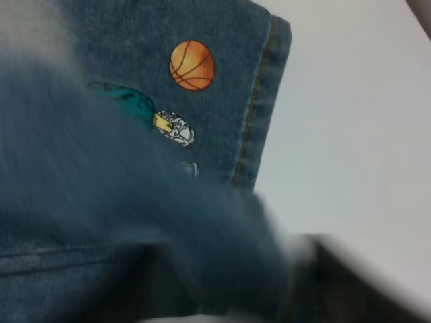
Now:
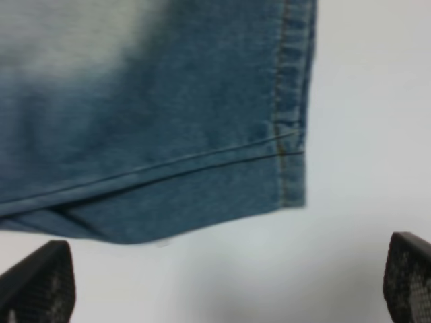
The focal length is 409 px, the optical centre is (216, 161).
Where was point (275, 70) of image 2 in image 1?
[227, 166]
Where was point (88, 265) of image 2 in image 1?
out of view
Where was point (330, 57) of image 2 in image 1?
[281, 163]
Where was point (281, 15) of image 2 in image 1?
[246, 112]
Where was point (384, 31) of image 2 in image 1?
[335, 150]
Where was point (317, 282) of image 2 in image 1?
out of view
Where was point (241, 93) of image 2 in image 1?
[186, 182]
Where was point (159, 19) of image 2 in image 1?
[116, 84]
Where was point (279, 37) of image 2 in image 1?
[239, 133]
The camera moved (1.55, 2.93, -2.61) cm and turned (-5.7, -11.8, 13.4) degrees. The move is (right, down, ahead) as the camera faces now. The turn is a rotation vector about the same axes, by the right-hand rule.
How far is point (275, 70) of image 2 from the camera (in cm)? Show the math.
Same point in image 1: (227, 166)
Lens distortion: small
Corrected for the turn = (227, 166) rotated by (5.7, 11.8, -13.4) degrees = (309, 112)
Disparity in y = 112 - 70 = 42 px
Pixels from centre = 112 - 161 = -49 px
Depth = (focal length * move down - pixels from centre * move ahead) / disparity = (409 * 2.93 - (-49) * (-2.61)) / 42 = (1198.37 - 127.89) / 42 = 1070.48 / 42 = 25.5 cm
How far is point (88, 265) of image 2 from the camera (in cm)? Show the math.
Same point in image 1: out of view, so can't triangulate
Depth: about 26.6 cm
